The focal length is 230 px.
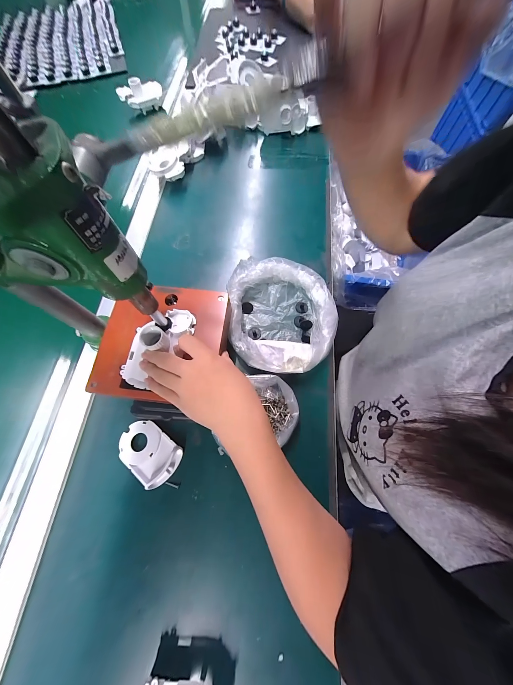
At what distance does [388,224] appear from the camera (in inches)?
11.70

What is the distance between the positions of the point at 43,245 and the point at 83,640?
1.305 feet

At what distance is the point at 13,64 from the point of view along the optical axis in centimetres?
60.9

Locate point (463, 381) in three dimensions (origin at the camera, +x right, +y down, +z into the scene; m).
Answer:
(0.166, 0.031, 0.185)

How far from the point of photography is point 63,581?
0.880 feet

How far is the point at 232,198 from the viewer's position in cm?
47.2

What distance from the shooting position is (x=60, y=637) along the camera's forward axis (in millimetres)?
250

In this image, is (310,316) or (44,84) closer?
(310,316)

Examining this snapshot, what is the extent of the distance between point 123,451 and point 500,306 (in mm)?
423

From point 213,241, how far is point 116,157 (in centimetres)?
25.9

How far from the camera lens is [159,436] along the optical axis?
31.0 centimetres

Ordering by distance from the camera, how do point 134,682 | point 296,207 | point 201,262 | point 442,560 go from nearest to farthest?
point 442,560 → point 134,682 → point 201,262 → point 296,207

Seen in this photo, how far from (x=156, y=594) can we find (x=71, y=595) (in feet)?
0.319

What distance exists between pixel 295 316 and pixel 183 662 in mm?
424

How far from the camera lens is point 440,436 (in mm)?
174

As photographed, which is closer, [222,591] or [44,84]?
[222,591]

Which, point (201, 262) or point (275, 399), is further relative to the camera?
point (201, 262)

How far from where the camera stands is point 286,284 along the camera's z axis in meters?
0.393

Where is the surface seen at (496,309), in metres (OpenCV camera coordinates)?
(0.187, -0.026, 0.180)

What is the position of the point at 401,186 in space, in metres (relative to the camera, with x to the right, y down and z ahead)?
(0.160, -0.172, 0.255)

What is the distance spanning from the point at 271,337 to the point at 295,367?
2.83 inches

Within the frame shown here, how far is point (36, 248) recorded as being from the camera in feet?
0.457

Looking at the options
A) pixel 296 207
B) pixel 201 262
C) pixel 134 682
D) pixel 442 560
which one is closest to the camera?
pixel 442 560
